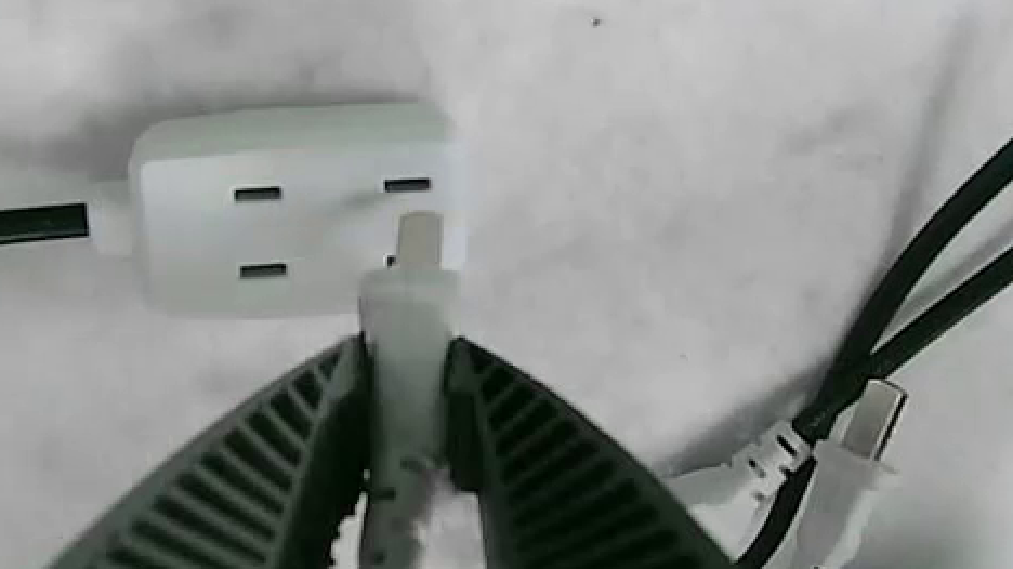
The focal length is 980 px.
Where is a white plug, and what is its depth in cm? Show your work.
Location: (250, 213)
Opposite edges: (89, 220), (459, 203)
Size in pixels = sqrt((459 - 89)**2 + (220 - 203)**2) = 370 px
Real size ~ 5.7 cm
Depth = focal length * real size / size in pixels = 980 * 5.7 / 370 = 15.1 cm
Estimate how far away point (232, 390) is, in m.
0.175
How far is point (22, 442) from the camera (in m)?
0.174
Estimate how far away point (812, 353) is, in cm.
18.8
